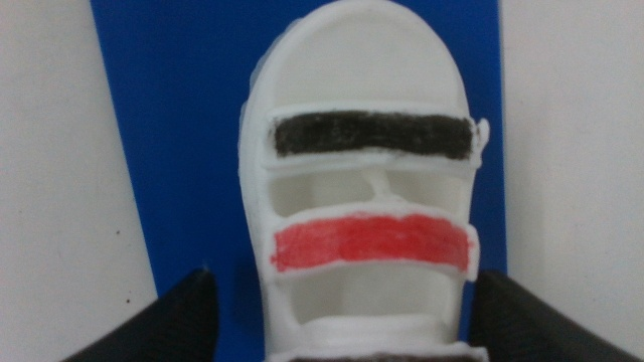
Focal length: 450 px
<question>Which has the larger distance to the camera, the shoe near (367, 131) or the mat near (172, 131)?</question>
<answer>the mat</answer>
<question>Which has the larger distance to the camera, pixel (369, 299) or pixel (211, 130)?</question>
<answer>pixel (211, 130)</answer>
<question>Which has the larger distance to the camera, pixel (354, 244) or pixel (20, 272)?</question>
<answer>pixel (20, 272)</answer>
